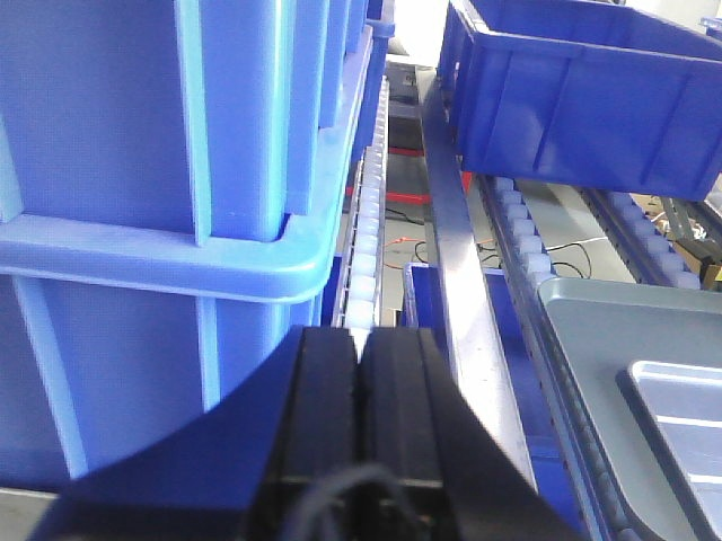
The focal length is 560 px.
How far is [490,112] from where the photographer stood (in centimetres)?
65.7

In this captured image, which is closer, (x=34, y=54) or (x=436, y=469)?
(x=436, y=469)

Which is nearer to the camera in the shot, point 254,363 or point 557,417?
point 254,363

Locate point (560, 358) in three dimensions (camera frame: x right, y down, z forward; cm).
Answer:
(15.8, 8.5, 41.7)

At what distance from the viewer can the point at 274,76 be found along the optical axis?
0.628ft

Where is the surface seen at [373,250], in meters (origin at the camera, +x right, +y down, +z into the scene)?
(0.025, 0.005, 0.540)

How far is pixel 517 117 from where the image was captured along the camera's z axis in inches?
25.86

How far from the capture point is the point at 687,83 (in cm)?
60.6

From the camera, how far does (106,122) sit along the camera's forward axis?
0.199 meters

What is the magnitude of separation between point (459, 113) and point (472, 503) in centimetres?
70.8

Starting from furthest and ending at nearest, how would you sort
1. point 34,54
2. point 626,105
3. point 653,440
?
point 626,105 > point 653,440 > point 34,54

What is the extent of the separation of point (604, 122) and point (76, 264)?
608 millimetres

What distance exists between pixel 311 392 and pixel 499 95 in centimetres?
61.5

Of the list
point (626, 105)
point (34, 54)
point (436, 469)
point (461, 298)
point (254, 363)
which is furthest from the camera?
point (626, 105)

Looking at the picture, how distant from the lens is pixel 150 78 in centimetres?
18.9

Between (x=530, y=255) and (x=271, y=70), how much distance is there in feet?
1.419

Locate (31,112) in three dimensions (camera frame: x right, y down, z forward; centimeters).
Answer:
(-11.2, -4.7, 19.9)

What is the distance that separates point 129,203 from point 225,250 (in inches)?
1.62

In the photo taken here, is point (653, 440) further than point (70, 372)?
Yes

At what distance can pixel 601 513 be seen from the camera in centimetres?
31.7

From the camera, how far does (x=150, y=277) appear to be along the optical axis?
19.9 centimetres

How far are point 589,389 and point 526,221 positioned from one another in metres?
0.288

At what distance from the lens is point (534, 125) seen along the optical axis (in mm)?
659
